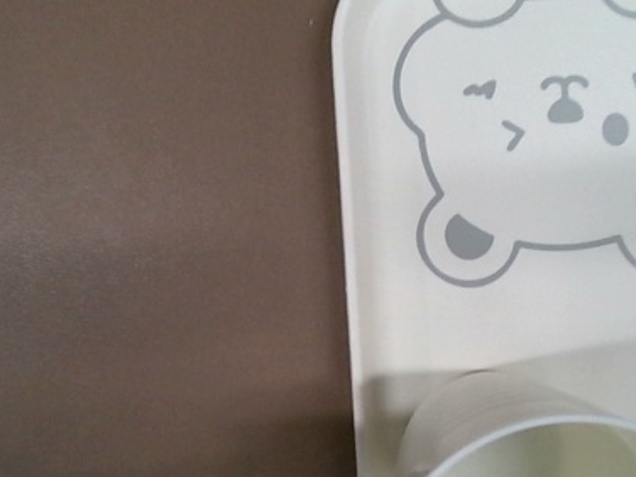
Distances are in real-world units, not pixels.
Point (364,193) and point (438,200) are 23 millimeters apart.
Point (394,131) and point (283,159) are 36 millimeters apart.
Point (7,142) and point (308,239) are 99 millimeters apart.
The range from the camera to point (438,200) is 203 millimeters.
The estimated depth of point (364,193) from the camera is 204 millimeters.
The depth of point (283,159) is 208 millimeters.
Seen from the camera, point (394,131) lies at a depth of 203 millimeters.
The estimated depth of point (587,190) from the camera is 200 millimeters.
